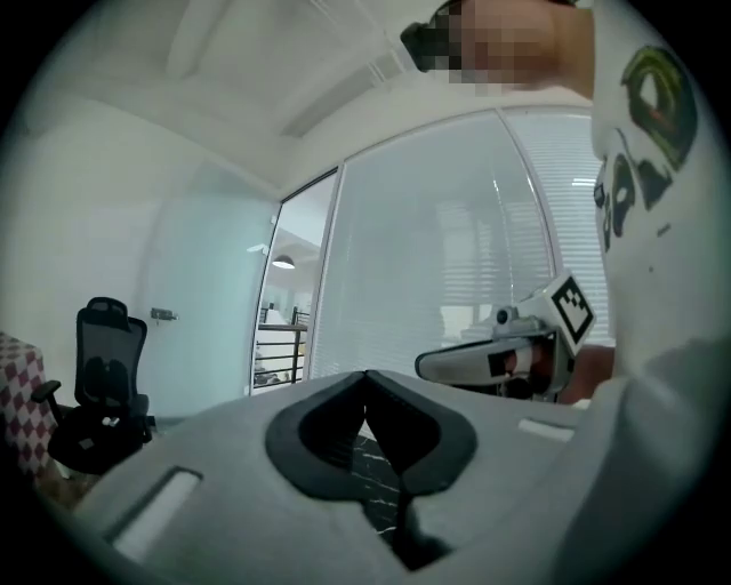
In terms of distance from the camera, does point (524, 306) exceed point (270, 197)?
No
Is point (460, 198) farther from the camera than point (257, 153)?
No
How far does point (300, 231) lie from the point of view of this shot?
7.2ft
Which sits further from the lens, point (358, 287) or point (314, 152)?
Point (314, 152)
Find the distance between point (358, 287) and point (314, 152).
5.5ft
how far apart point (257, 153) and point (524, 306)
8.4ft
